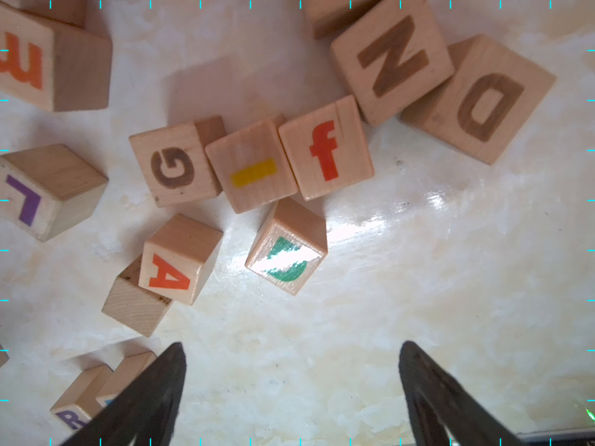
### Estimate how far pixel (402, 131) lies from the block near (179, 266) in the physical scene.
12.2 centimetres

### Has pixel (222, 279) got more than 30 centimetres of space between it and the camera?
no

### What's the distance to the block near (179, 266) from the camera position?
12.0 centimetres

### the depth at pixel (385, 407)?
19.9 centimetres

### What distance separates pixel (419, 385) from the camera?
8.2 centimetres

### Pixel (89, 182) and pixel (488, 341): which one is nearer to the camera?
pixel (89, 182)

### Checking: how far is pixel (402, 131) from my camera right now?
11.8 centimetres

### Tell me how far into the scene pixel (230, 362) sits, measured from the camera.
19.1 centimetres

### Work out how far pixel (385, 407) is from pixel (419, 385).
14.8 centimetres

